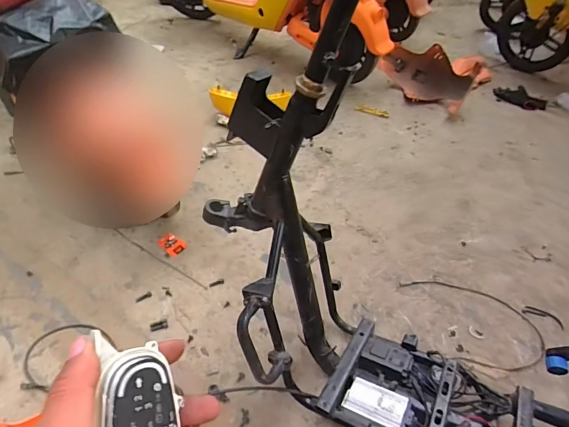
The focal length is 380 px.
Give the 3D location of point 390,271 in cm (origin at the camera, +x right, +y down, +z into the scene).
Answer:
(28.4, 15.5, 100.8)

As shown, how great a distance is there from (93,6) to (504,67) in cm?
223.9

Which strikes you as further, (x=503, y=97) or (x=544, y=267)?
(x=503, y=97)

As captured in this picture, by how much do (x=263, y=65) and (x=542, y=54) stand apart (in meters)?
1.450

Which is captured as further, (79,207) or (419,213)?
(419,213)

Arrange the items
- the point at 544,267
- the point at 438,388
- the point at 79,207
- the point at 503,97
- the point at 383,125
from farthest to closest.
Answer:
the point at 503,97, the point at 383,125, the point at 544,267, the point at 79,207, the point at 438,388

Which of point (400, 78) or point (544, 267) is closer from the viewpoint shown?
point (544, 267)

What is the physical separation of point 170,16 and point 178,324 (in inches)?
88.28

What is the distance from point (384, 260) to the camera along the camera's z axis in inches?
40.95

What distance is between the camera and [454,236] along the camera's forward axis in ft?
3.644

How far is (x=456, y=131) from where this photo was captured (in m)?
1.520

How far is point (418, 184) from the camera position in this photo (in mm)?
1320

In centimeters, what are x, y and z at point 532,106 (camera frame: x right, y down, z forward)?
(125.1, -53.8, 189.6)

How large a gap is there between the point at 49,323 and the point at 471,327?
0.974 metres

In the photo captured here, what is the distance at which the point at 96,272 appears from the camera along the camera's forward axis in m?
0.940

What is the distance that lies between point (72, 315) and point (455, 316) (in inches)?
35.70

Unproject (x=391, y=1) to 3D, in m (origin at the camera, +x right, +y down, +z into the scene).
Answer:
(0.589, -1.164, 2.069)

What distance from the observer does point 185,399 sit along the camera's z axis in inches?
9.67

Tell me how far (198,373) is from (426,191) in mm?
952

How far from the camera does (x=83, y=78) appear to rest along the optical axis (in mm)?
772

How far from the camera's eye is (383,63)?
74.80 inches

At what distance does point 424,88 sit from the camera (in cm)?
178.0

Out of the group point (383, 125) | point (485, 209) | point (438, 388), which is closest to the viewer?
point (438, 388)
